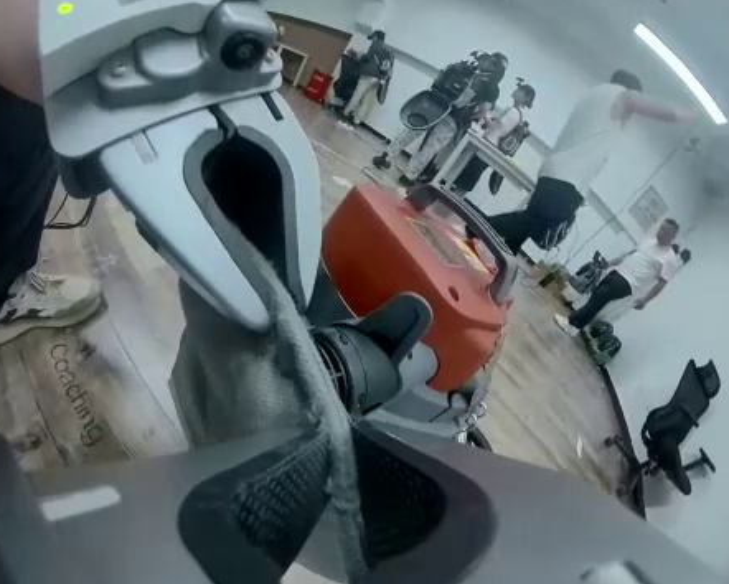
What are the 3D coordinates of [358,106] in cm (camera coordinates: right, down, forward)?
(-5.4, -297.9, 348.8)

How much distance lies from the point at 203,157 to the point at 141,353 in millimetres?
472

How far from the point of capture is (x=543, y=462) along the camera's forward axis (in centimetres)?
79.6

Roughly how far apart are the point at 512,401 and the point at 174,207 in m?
1.240

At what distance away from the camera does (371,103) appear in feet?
11.585

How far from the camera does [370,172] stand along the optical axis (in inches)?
78.27

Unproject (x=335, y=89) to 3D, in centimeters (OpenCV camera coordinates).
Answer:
(-43.0, -337.7, 349.8)

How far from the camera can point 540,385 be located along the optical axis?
120.3 centimetres

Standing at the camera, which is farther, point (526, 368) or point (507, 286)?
point (526, 368)

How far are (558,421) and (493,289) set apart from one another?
144.2cm

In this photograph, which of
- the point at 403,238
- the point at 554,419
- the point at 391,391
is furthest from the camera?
the point at 554,419

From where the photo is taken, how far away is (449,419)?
225 millimetres

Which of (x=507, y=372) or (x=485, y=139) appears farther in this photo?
(x=485, y=139)

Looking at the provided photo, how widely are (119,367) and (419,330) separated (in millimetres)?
513

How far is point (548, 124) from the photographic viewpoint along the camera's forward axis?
2767 millimetres

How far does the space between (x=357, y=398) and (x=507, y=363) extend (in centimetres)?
126.9

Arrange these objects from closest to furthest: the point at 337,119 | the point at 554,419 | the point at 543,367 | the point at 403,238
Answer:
1. the point at 403,238
2. the point at 554,419
3. the point at 543,367
4. the point at 337,119

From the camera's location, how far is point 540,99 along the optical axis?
8.692ft

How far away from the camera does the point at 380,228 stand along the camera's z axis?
18.9 cm

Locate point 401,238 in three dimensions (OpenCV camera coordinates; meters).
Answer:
(0.028, -0.040, 0.184)

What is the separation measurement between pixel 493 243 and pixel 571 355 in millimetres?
2645

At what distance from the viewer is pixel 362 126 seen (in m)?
3.933

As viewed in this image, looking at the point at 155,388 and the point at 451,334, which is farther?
the point at 155,388
